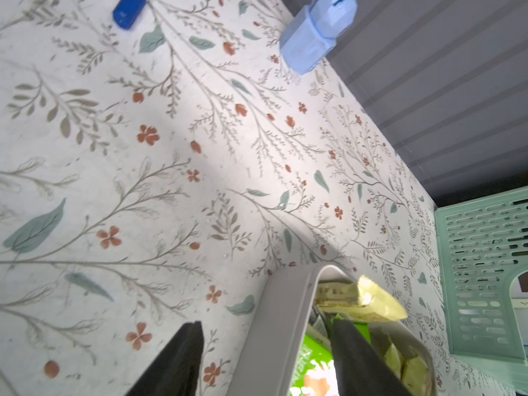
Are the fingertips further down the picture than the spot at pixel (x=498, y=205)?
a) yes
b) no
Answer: a
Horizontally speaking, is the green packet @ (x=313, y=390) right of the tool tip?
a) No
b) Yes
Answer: b
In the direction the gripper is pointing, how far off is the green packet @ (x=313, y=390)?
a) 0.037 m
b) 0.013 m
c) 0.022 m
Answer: a
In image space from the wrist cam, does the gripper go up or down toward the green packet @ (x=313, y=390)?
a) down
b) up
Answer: a
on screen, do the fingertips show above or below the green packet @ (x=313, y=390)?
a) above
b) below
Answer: a
